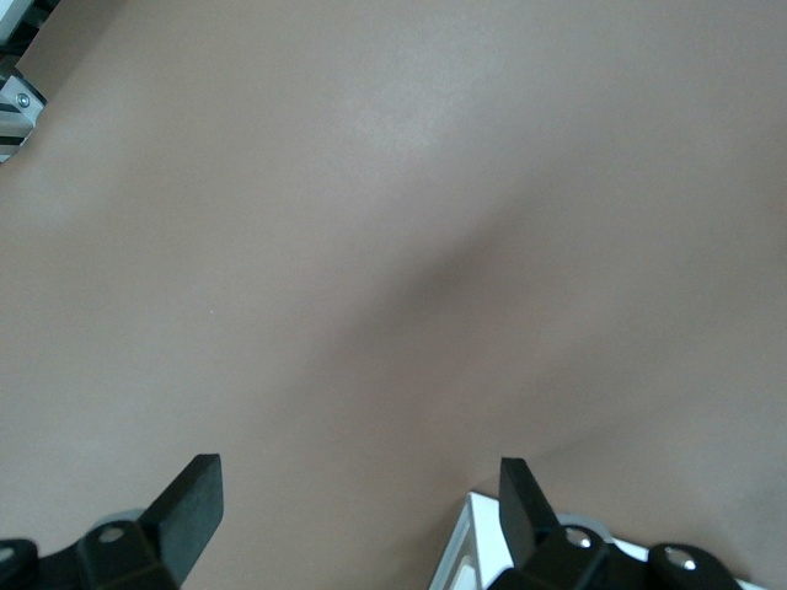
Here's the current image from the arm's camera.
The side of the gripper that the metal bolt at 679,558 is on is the right.
